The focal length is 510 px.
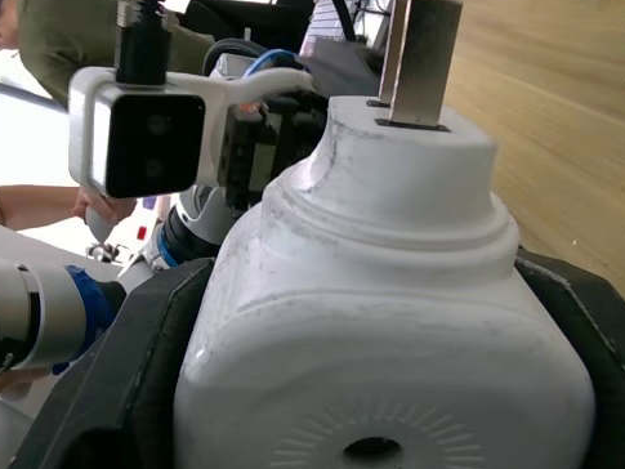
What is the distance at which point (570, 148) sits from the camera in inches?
12.77

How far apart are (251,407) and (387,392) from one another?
0.017 meters

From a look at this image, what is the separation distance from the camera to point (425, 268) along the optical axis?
0.063m

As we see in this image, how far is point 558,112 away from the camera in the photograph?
34.3 cm

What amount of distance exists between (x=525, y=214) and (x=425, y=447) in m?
0.313

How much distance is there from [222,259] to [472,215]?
3.8 cm

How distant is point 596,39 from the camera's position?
33.0 centimetres

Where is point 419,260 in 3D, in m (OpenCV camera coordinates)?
(0.013, 0.003, 0.063)

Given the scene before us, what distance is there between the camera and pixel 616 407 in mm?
61

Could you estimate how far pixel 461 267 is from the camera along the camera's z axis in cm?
6.4

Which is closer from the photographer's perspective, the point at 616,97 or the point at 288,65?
the point at 288,65

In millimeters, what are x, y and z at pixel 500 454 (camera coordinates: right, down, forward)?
(25, 29, 67)

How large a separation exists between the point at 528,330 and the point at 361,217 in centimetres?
2.5

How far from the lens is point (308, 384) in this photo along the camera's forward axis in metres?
0.062

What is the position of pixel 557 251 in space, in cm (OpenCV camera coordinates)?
(15.4, 1.1, 31.3)

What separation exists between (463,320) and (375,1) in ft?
2.819

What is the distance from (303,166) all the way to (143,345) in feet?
0.111

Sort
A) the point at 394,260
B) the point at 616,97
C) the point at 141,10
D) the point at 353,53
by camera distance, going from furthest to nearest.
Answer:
the point at 616,97, the point at 353,53, the point at 141,10, the point at 394,260

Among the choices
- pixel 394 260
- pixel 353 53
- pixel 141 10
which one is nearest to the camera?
pixel 394 260

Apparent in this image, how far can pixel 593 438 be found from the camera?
6.6 centimetres

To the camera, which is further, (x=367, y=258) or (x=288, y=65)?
(x=288, y=65)

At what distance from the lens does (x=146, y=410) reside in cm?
6.1

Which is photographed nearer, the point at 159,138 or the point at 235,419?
the point at 235,419
